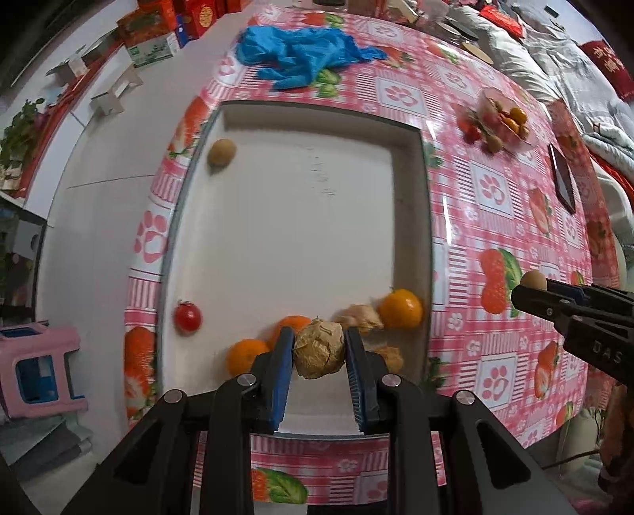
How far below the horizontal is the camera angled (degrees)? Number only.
77

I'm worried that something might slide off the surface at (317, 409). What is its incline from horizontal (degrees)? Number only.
0

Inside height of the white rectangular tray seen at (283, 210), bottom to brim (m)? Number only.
0.028

